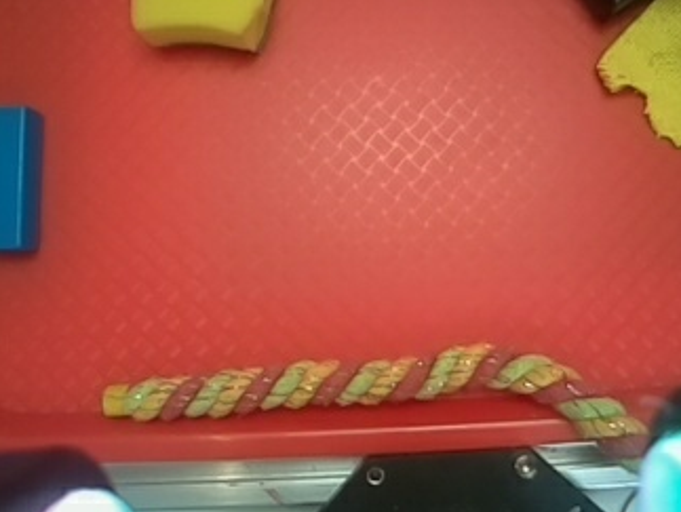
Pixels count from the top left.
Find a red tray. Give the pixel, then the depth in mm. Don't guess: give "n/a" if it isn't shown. [388, 234], 305 mm
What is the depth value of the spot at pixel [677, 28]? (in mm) 298 mm
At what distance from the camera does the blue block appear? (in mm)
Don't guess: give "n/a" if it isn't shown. 304 mm
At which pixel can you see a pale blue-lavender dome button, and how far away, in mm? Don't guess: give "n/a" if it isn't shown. n/a
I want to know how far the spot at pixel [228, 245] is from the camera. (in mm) 309 mm
